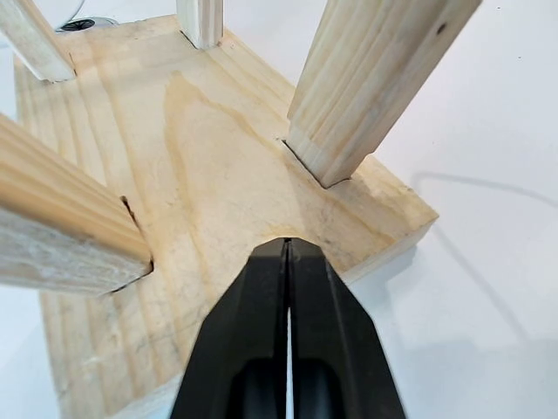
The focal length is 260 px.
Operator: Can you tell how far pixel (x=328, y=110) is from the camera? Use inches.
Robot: 4.3 in
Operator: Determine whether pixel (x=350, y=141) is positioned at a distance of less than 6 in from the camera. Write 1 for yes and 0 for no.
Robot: 1
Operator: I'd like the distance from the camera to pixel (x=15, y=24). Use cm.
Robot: 14.2 cm
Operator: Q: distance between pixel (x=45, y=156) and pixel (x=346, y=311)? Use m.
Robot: 0.100 m
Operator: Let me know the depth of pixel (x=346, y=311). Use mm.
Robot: 63 mm
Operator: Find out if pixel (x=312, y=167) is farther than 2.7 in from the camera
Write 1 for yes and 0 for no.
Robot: 1
